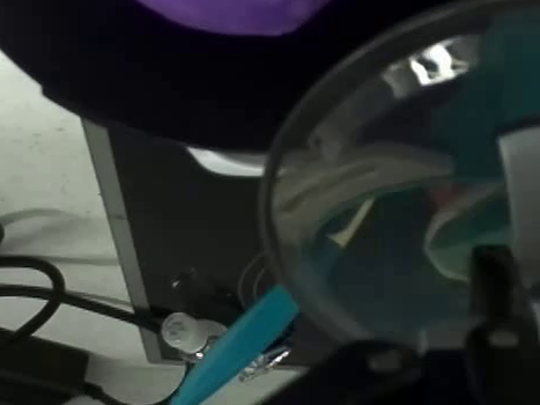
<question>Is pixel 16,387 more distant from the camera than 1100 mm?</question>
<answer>nope</answer>
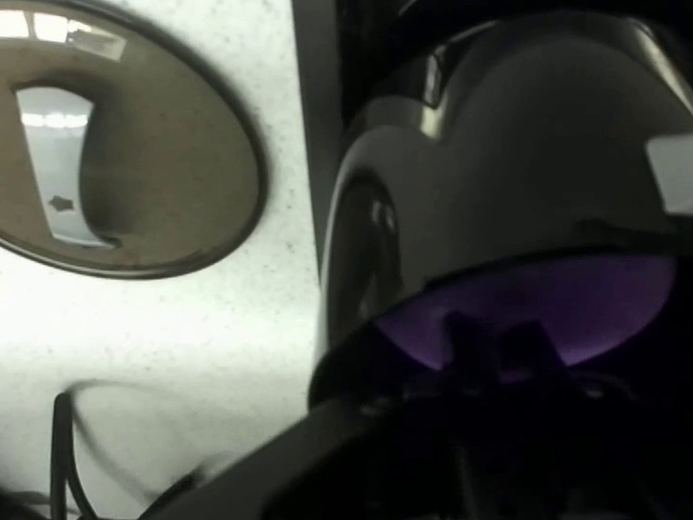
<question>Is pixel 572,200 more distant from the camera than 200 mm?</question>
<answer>nope</answer>
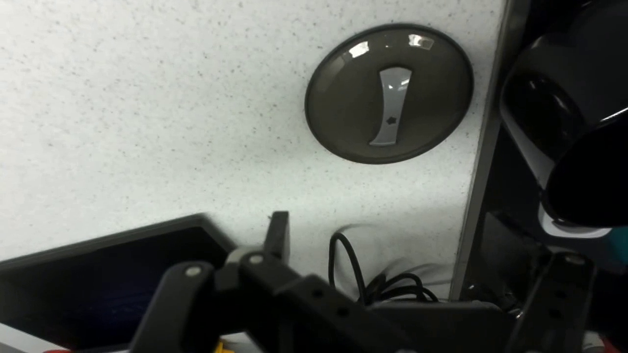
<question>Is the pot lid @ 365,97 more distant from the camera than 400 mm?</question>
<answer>nope</answer>
